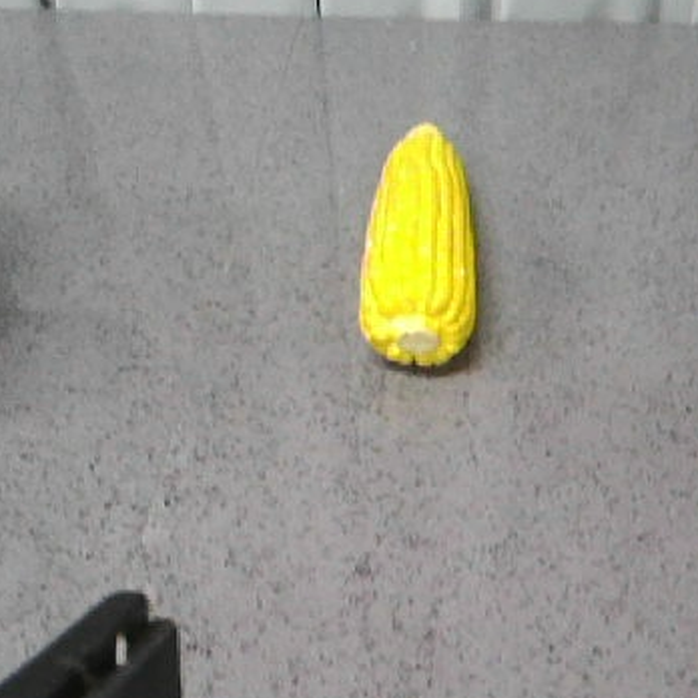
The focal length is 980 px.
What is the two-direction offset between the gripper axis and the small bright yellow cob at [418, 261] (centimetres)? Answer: 1.1 centimeters left / 3.0 centimeters down
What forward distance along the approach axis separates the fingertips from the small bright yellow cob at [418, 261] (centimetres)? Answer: 32.4 centimeters
